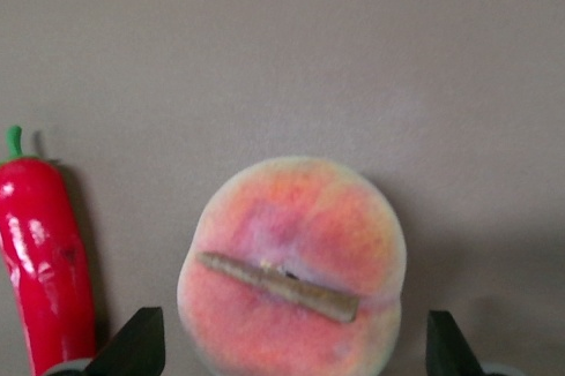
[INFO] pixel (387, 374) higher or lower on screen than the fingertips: lower
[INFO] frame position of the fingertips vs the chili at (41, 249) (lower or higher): lower
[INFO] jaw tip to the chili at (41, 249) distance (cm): 11.6
